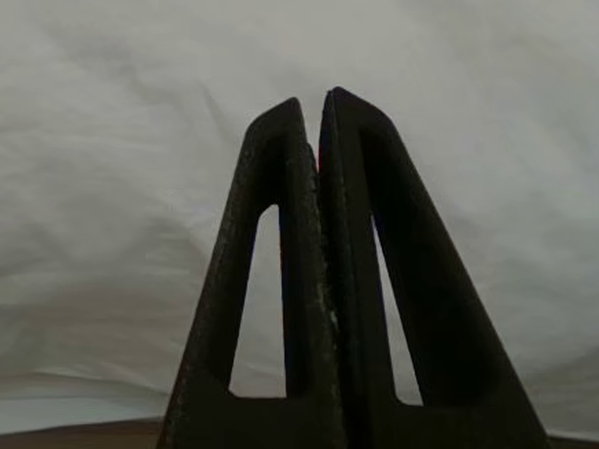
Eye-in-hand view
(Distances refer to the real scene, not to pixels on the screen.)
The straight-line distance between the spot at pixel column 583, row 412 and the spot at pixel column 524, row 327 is 3 inches.
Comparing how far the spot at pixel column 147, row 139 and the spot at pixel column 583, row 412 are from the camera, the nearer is the spot at pixel column 147, row 139.
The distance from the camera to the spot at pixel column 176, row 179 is 14 inches.
